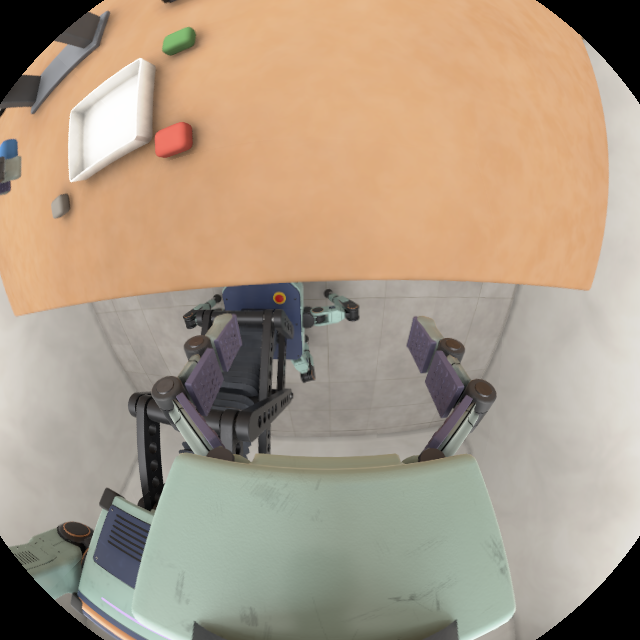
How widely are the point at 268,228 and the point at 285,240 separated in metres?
0.024

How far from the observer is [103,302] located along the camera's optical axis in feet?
3.888

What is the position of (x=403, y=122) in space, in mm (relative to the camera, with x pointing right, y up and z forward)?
(90, 213, 175)

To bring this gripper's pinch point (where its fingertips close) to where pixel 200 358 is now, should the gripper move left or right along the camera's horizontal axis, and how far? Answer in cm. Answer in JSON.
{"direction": "left", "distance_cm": 5.9}

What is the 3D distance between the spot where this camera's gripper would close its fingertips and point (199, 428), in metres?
0.091

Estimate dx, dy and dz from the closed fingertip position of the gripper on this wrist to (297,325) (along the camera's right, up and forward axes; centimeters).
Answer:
(-9.1, -1.5, 76.6)

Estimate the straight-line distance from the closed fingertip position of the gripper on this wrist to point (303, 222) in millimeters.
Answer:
152

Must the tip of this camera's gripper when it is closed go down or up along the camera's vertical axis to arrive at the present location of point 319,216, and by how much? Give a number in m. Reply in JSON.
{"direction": "up", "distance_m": 0.119}

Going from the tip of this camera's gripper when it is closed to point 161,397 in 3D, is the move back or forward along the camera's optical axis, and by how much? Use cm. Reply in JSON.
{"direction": "back", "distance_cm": 6.6}

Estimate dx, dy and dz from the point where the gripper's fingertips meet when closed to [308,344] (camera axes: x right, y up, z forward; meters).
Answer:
(-0.068, -0.133, 1.177)

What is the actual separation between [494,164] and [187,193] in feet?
1.239

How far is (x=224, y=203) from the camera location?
8.91 inches

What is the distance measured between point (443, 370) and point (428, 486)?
0.222 feet

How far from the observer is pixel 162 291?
286 mm

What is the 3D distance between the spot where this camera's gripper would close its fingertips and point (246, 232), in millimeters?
173

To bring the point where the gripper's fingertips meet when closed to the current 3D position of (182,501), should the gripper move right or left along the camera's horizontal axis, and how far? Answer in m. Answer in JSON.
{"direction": "left", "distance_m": 0.032}

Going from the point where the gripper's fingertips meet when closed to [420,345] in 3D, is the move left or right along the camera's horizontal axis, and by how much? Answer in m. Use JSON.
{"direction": "right", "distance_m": 0.054}

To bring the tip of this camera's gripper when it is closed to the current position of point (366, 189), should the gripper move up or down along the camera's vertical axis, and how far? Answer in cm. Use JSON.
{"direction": "up", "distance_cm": 14.6}

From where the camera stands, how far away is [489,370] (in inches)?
55.11

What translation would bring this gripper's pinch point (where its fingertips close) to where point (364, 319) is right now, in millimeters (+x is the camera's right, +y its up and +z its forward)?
(235, 9, 1087)
